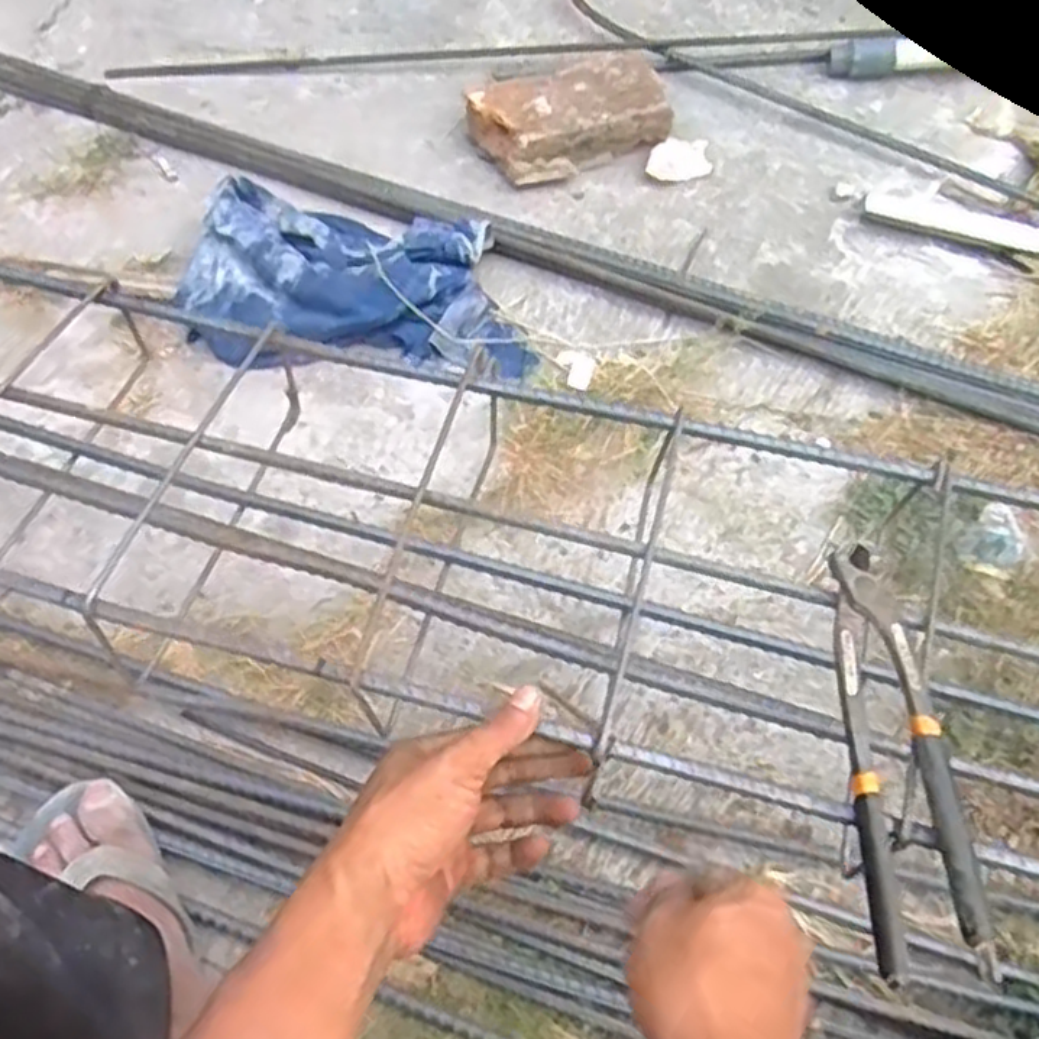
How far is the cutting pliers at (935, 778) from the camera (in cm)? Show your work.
Opposite edges: (832, 550), (905, 981)
Real span parallel to the image plane ≈ 21.8 cm
Span in pixels = √((905 - 832)² + (981 - 550)²) = 437 px
Focal length ≈ 990 px
Distance from the camera = focal length × real span / span in pixels = 990 × 21.8 / 437 = 49.4 cm
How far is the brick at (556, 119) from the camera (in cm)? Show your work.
Opposite edges: (473, 144), (666, 95)
Real span parallel to the image plane ≈ 21.7 cm
Span in pixels = √((666 - 473)² + (144 - 95)²) = 199 px
Distance from the camera = focal length × real span / span in pixels = 990 × 21.7 / 199 = 108.0 cm
